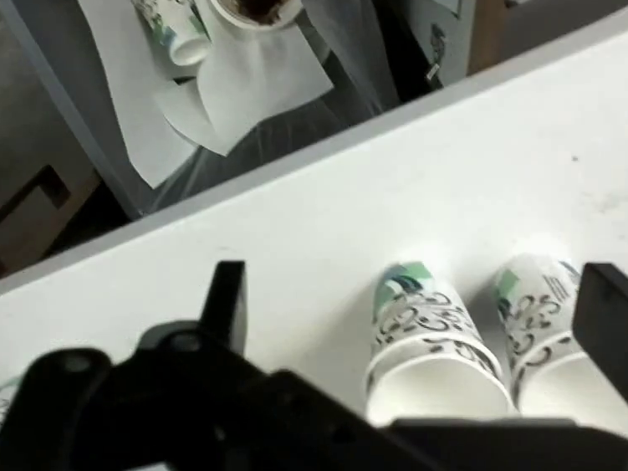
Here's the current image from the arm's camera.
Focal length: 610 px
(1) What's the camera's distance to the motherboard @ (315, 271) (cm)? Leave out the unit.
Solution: Can't see any motherboard
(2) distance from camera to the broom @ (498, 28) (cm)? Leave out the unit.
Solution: Can't see any broom
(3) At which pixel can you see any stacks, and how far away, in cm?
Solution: (424, 313), 40.2 centimeters
